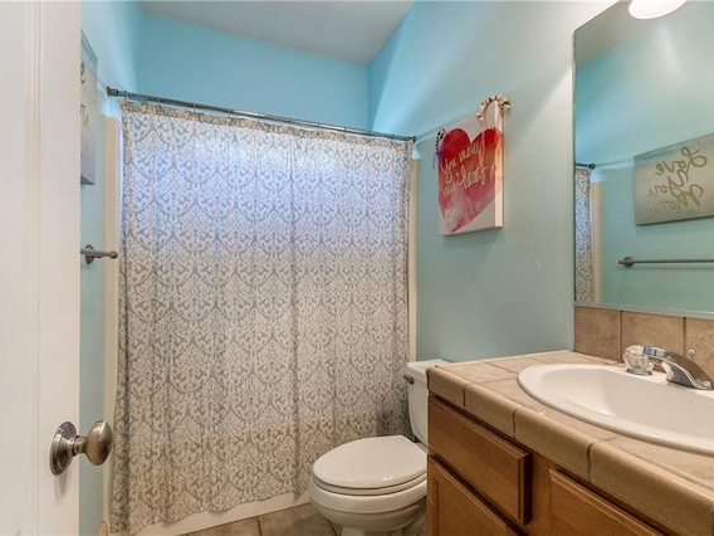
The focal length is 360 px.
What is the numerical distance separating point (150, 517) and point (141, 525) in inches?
1.5

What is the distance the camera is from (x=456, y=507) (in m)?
0.84

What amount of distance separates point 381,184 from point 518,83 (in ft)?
2.85

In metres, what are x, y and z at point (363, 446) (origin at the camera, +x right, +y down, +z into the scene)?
(0.03, 0.77, 1.54)

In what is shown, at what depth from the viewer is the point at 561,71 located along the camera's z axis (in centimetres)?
113

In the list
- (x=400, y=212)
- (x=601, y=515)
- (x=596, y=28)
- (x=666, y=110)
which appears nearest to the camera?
(x=601, y=515)

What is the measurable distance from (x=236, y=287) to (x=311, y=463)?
1.00 metres

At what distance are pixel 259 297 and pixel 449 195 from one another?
3.44ft

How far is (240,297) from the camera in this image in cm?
174

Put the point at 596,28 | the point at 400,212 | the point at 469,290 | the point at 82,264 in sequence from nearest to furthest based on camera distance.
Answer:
the point at 596,28, the point at 82,264, the point at 469,290, the point at 400,212

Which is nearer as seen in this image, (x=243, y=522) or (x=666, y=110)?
(x=666, y=110)

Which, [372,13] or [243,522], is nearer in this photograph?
[243,522]

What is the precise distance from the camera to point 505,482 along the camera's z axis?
681 millimetres

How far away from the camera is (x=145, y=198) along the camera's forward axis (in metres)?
1.60

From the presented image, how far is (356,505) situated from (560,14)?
5.88 feet

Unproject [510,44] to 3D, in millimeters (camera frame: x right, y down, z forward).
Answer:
(594, -858, 1338)

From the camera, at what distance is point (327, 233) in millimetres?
1892

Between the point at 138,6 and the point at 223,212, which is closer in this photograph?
the point at 223,212

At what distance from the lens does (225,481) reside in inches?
68.2

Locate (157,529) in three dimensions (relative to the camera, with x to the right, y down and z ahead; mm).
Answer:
(-893, 1174, 1648)

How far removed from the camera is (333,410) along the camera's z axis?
1.91 meters

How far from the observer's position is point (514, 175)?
4.34ft

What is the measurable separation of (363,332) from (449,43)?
1525mm
